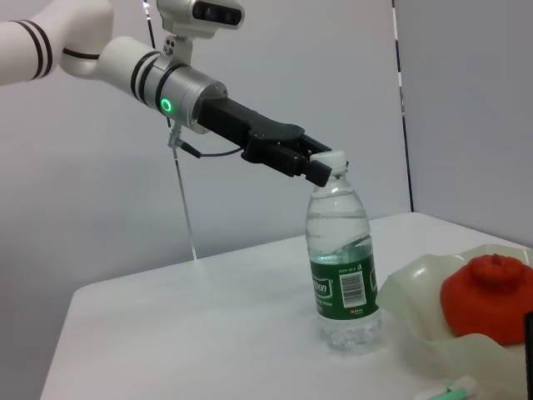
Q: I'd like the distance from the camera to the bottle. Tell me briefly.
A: Around 446 millimeters.
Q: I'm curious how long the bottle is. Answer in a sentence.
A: It measures roughly 181 millimeters.
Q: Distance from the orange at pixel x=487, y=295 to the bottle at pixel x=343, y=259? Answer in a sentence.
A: It's about 128 millimeters.
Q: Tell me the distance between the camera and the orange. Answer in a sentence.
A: It's 443 millimeters away.
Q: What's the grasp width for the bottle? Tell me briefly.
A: About 58 millimeters, judging by the image.
